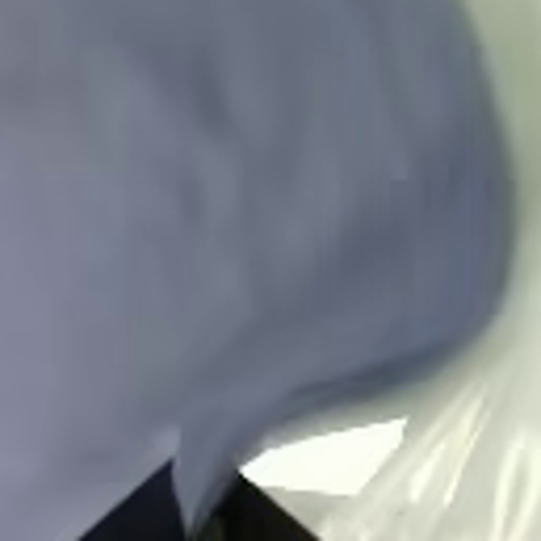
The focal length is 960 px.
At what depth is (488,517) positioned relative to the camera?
0.22 meters

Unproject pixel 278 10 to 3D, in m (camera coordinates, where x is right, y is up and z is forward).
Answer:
(0.001, 0.049, 0.185)

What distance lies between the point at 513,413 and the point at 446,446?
2.0cm

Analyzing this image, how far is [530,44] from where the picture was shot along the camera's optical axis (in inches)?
6.49

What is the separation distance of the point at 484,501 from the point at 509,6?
4.21 inches

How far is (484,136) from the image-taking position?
0.579 feet

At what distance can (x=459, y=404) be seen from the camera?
0.21 metres

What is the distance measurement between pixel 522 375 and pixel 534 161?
45 mm

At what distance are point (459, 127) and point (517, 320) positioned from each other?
40mm

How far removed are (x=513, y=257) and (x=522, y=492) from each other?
55 millimetres

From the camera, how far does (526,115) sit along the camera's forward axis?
171mm

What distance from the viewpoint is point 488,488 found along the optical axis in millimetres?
212

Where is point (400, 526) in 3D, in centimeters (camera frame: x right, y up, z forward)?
(3.1, -6.1, 23.0)

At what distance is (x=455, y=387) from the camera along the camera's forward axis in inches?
8.08

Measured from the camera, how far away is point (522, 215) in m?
0.18

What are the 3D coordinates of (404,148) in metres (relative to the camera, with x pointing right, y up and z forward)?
(0.025, 0.023, 0.186)

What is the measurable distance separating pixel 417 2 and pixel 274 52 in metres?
0.03

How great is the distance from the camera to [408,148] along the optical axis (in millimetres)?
186
